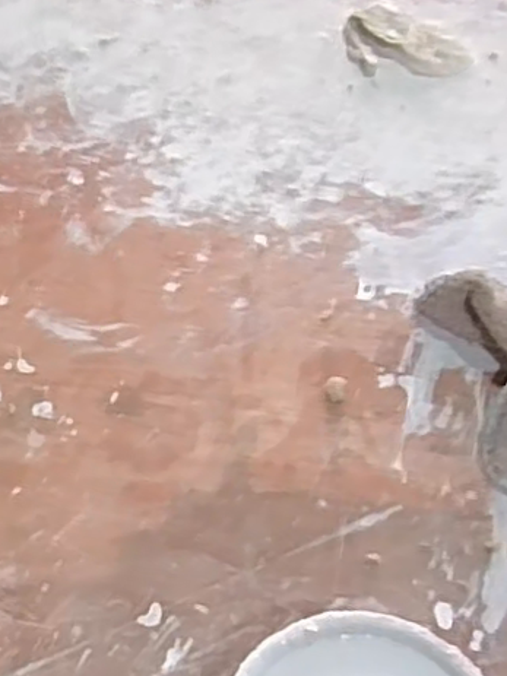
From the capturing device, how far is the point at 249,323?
74.9 centimetres

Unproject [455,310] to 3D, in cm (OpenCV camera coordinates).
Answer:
(16.4, -2.2, 75.9)

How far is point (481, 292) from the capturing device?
2.469 ft

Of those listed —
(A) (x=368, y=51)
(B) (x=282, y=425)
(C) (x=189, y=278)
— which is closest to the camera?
(B) (x=282, y=425)

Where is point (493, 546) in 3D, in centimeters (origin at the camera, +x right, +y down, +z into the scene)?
(17.3, 15.3, 66.2)

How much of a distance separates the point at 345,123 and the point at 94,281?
0.321m

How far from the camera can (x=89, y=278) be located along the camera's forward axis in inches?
29.12

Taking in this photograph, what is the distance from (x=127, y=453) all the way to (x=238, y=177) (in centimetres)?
31.1

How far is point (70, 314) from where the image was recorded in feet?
2.350

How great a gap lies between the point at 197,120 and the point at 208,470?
38.1cm

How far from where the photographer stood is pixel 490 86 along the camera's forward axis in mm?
968

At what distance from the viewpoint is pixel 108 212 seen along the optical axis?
792mm

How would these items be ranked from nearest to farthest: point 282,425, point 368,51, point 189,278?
point 282,425
point 189,278
point 368,51

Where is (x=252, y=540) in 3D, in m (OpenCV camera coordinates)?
(-0.002, 0.147, 0.633)

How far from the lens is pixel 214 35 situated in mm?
955

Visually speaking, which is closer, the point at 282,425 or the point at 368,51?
the point at 282,425

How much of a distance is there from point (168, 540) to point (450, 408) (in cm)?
25.5

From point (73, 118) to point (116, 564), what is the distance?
45.8 centimetres

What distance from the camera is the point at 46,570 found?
0.594 m

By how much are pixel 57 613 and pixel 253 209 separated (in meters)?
0.412

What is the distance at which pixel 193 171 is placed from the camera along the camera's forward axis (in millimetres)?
838
